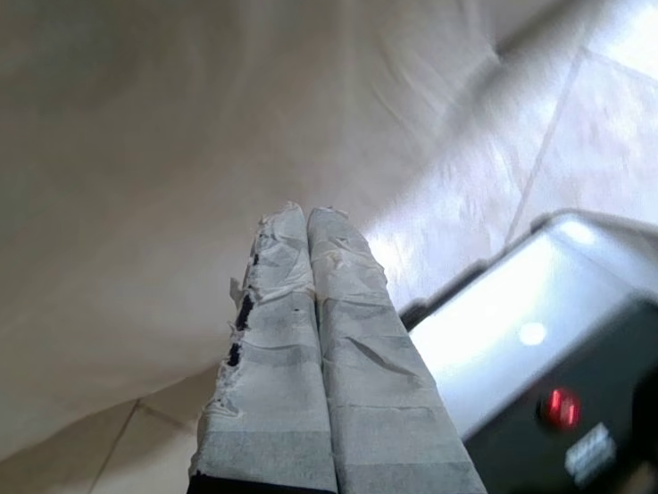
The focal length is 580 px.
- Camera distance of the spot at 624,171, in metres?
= 0.887
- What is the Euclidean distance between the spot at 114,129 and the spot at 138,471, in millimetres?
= 509
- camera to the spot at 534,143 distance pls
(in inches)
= 34.1
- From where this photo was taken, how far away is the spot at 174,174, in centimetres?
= 28.9
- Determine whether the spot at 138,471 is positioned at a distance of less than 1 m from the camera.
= yes
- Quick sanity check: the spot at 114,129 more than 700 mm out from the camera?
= no
